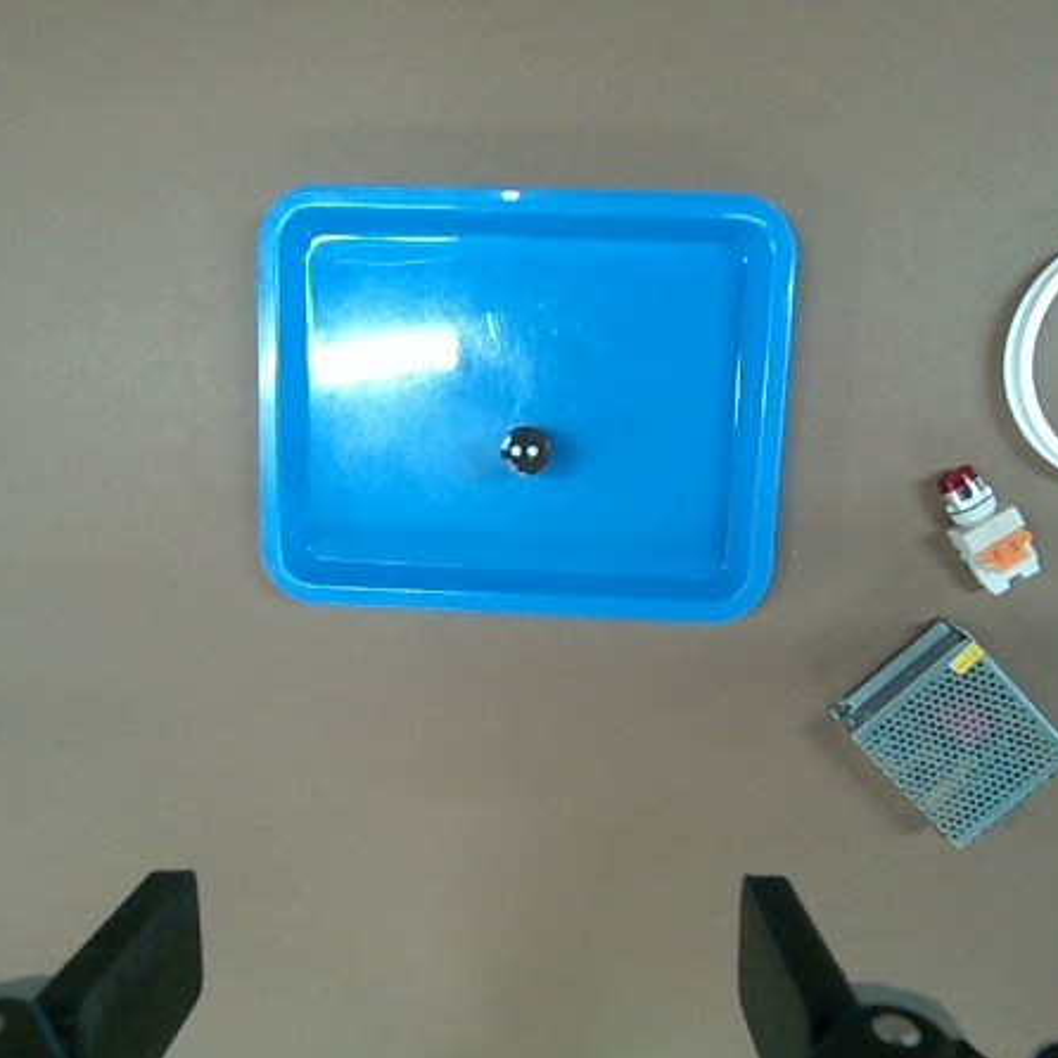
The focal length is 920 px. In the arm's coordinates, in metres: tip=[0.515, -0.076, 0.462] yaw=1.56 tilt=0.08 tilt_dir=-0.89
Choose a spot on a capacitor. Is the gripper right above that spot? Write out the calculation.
Capacitor: at (525, 449)
Where the gripper would land: (552, 579)
Offset right in the picture ≈ -0.014 m
Offset up in the picture ≈ 0.087 m
Picture right, in the arm's axes = (cos(yaw), sin(yaw)) = (cos(1.56), sin(1.56)) = (0.011, 1.000)
Picture up, in the arm's axes = (-sin(yaw), cos(yaw)) = (-1.000, 0.011)
Move = offset right · picture right + offset up · picture up = -0.014 · (0.011, 1.000) + 0.087 · (-1.000, 0.011) = (-0.087, -0.013) m
Goal = tip + move = (0.515, -0.076) + (-0.087, -0.013) = (0.428, -0.089) m
Length of the move = √((-0.087)² + (-0.013)²) = 0.088 m
Lined up (within 0.02 m)? 0.088 ≥ 0.02, so no
